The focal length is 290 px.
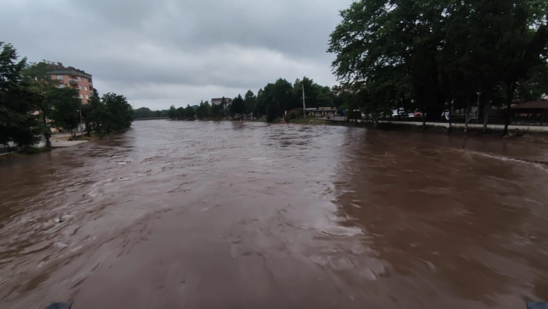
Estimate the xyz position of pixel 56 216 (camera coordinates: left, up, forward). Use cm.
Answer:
(542, -155, 713)

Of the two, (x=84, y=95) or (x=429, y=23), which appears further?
(x=84, y=95)

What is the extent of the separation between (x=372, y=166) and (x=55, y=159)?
1903 centimetres

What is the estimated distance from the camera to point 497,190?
7930 mm

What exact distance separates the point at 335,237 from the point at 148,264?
3202 millimetres

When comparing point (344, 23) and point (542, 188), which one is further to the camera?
point (344, 23)

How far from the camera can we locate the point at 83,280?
13.6 feet

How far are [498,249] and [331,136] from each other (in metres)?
23.4

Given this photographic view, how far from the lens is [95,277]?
4219 mm

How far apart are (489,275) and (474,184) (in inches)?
218

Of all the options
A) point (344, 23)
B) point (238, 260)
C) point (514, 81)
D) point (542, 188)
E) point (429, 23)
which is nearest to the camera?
point (238, 260)

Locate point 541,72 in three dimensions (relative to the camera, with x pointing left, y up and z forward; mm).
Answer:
(-16755, 5123, 17906)

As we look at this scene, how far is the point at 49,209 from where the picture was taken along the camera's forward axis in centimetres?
770

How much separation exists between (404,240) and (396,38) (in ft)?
79.5

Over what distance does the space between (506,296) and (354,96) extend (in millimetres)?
29899

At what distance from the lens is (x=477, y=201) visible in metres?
7.03

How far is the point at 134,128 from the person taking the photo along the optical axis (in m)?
68.4

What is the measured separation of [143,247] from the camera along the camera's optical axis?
5.13 m

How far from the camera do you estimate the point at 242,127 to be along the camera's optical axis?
2152 inches

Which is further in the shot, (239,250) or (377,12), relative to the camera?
(377,12)

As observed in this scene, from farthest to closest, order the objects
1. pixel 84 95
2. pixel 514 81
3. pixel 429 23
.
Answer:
1. pixel 84 95
2. pixel 429 23
3. pixel 514 81

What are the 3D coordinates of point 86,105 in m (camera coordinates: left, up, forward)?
(24.71, 6.47, 37.81)

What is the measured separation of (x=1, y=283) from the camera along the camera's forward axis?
4.20 metres
